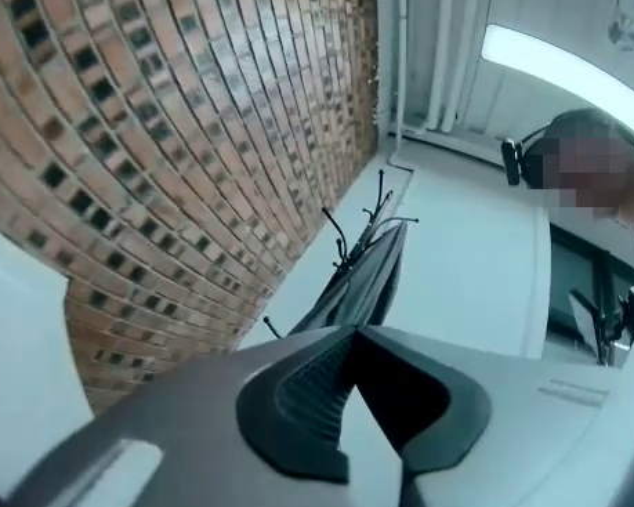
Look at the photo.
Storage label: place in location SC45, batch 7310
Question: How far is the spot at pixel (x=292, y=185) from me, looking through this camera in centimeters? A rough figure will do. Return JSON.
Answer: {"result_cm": 88}

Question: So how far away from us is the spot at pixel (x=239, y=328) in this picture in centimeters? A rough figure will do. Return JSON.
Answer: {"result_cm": 100}

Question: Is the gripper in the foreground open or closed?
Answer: The gripper looks open, with a gap between its dark jaws.

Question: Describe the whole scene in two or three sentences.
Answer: The photo is a tilted, wide-angle view of a room with a patterned brick wall on one side and pale walls and ceiling on the other. A black coat stand with grey fabric hanging from it stands in the middle, behind a pale foreground surface with dark curved parts. At the upper right, a person with a blurred face is near a bright ceiling light.

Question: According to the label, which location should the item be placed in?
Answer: Location SC45

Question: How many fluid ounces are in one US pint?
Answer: There are 16 US fluid ounces in one US pint.

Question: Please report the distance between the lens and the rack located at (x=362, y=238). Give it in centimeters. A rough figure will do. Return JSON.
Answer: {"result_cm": 75}

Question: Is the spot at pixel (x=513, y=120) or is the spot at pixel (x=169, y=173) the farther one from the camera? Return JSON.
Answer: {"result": "spot at pixel (x=513, y=120)"}

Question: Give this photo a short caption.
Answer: Tilted indoor view past a gripper

